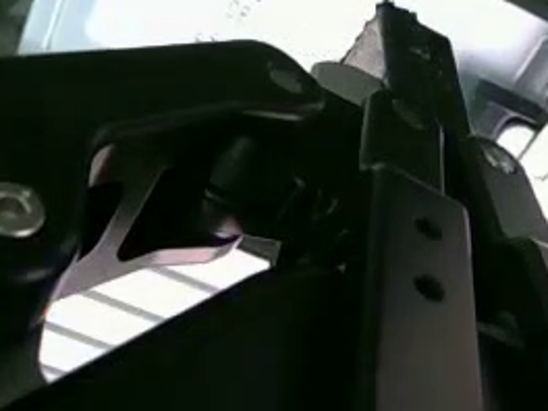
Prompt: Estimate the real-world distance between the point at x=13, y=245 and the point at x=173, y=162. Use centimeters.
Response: About 3.4 centimeters

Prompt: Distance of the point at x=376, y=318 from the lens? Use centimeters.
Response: About 7.9 centimeters

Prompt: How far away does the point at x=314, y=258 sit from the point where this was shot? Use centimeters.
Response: About 10.8 centimeters

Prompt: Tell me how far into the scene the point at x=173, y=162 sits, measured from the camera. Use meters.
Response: About 0.107 meters

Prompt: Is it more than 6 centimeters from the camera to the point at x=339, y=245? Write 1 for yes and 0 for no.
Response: 1

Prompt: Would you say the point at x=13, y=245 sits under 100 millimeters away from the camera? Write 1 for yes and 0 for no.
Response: 1

